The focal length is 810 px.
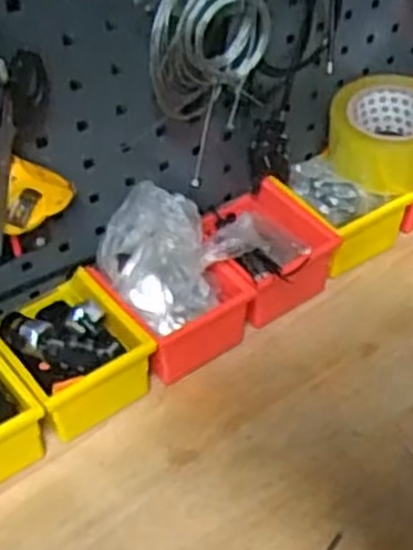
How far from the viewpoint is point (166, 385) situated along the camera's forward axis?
0.72 metres

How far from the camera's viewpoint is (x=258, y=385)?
0.73m

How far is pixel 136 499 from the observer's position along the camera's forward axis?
2.116ft

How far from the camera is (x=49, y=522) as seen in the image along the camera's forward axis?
0.63 meters

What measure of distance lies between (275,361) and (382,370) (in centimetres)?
10.0

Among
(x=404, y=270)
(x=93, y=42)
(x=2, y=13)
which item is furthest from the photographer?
(x=404, y=270)

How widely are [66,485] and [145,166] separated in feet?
0.98

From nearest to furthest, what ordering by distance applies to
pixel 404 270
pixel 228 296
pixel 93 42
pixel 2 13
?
pixel 2 13
pixel 93 42
pixel 228 296
pixel 404 270

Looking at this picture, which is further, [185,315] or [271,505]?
[185,315]

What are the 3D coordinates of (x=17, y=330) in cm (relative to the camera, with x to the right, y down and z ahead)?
(-16.2, 4.9, 70.9)

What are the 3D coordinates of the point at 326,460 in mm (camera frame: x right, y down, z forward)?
(101, 157, 668)

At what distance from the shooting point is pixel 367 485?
0.65 meters

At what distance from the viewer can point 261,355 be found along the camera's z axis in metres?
0.75

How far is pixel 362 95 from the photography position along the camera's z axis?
0.82m

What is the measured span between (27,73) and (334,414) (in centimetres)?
36.9

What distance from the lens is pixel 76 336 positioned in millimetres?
680

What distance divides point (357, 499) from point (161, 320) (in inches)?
8.86

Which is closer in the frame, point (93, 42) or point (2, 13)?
point (2, 13)

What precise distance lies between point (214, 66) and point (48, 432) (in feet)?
1.07

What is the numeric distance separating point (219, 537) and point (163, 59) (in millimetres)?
370

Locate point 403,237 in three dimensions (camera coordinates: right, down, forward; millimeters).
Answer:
(210, -40, 858)

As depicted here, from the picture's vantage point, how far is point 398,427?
687 mm

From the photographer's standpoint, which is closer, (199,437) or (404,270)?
(199,437)
